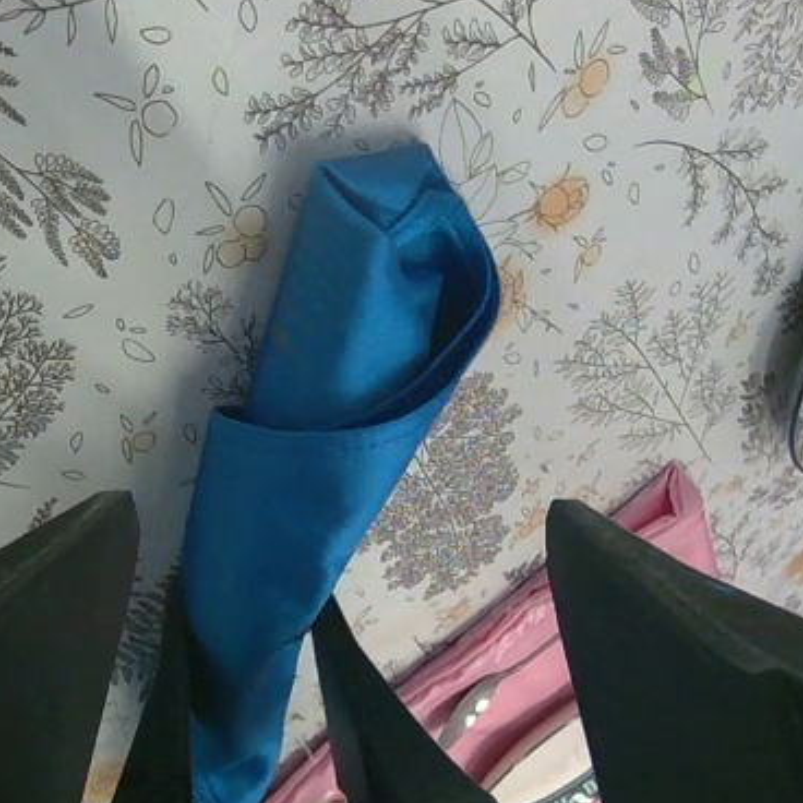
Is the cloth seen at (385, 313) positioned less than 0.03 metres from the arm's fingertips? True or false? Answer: False
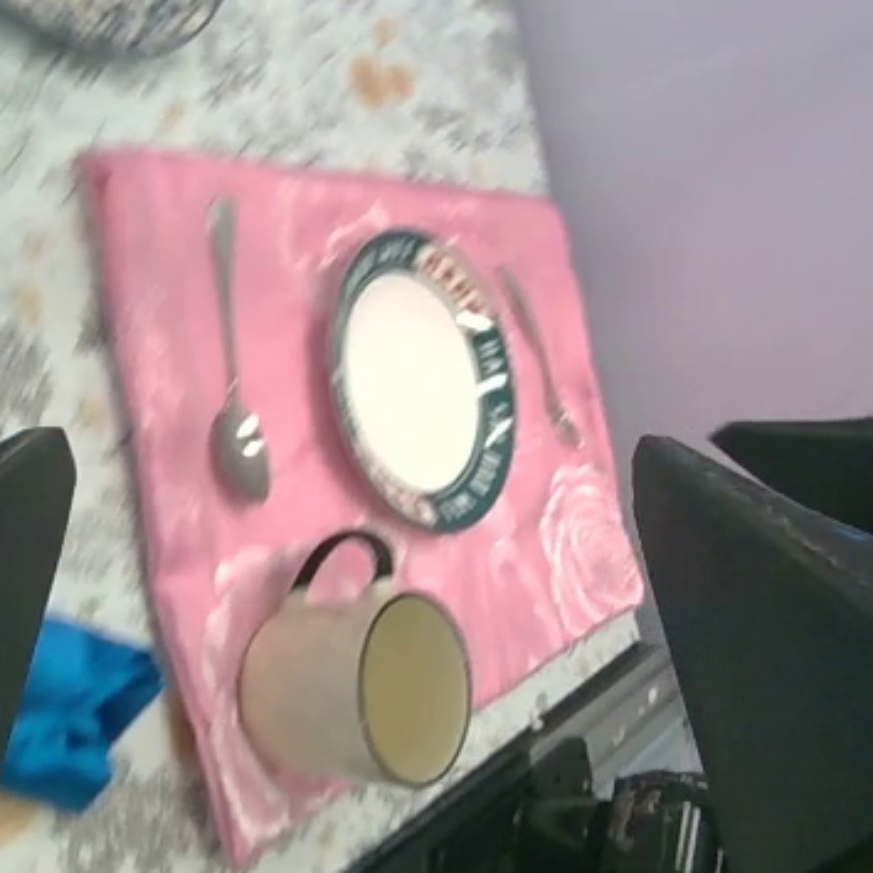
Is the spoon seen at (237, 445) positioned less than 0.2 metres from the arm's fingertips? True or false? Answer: False
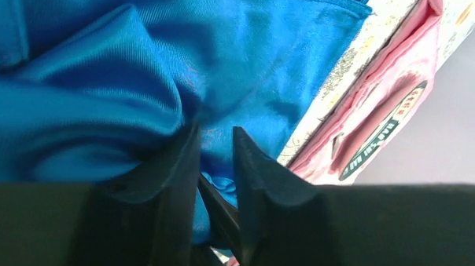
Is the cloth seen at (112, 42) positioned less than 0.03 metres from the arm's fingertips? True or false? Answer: False
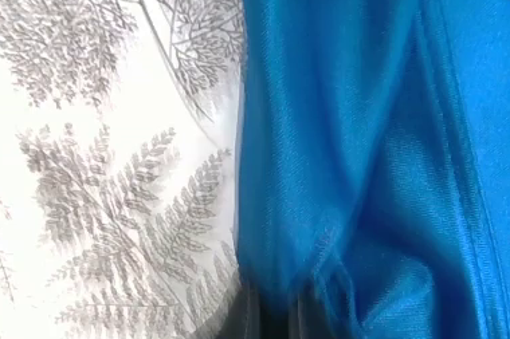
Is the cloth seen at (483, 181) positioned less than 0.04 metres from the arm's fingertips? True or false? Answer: False
